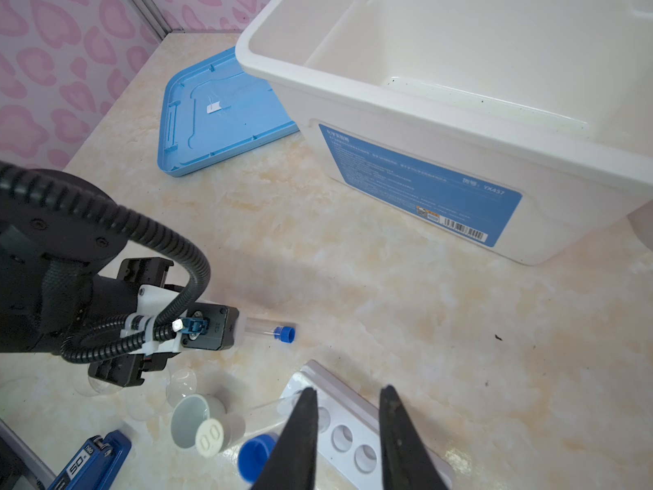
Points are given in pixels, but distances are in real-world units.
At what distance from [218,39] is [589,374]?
0.789 meters

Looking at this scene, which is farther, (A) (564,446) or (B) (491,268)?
(B) (491,268)

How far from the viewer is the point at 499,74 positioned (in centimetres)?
31.3

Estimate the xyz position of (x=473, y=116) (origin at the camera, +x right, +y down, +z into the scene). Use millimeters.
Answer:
(81, -66, 145)

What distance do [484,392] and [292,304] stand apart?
211 mm

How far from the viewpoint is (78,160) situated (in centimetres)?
57.6

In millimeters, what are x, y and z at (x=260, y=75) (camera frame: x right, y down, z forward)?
(-52, -127, 224)

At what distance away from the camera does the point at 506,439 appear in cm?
22.0

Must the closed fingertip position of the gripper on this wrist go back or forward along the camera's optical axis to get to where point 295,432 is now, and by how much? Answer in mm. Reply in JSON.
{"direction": "back", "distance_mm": 21}

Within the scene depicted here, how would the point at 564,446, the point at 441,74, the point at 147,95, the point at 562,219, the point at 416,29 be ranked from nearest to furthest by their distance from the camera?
the point at 562,219
the point at 564,446
the point at 416,29
the point at 441,74
the point at 147,95

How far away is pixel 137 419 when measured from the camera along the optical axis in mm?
330

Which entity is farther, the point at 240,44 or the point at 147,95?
the point at 147,95

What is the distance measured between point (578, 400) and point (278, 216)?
35.9 cm

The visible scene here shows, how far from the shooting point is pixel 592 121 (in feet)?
0.930

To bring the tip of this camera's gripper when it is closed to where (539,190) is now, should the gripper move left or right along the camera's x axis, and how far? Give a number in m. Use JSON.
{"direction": "right", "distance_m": 0.127}

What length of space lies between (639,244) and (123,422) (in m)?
0.574

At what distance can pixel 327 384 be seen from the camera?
25.5cm

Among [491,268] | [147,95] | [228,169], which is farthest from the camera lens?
[147,95]

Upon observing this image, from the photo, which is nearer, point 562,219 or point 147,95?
point 562,219

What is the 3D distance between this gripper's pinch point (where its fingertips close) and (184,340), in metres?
0.166

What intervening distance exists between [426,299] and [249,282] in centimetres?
21.4

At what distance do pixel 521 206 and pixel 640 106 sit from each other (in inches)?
5.63

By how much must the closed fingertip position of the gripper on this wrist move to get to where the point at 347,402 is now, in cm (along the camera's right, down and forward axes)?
(1.3, 7.8, 14.5)

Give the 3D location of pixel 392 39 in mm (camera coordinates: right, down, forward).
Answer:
(89, -256, 361)

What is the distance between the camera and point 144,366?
24.1 centimetres

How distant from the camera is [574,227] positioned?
0.568 feet

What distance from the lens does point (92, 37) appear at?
631mm
